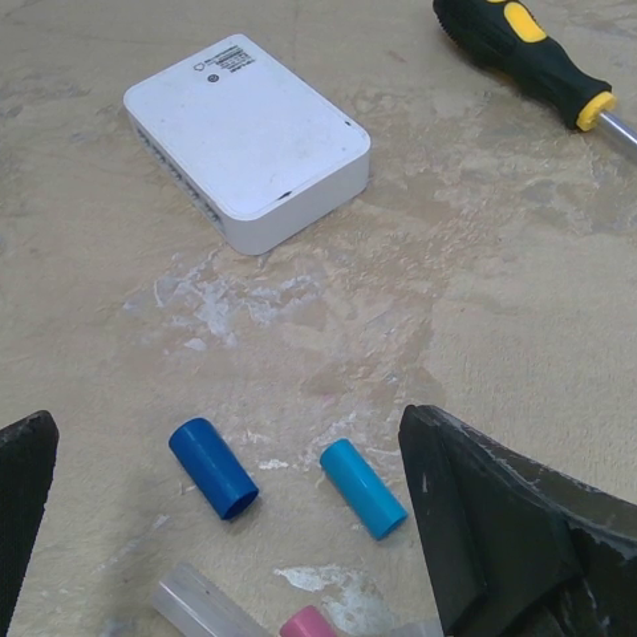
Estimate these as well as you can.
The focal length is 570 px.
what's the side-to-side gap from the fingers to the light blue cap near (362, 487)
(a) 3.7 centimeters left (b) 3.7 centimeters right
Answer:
(b) 3.7 centimeters right
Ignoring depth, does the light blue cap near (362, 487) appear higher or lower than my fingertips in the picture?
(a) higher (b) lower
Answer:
(b) lower
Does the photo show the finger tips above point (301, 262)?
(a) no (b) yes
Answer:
(a) no
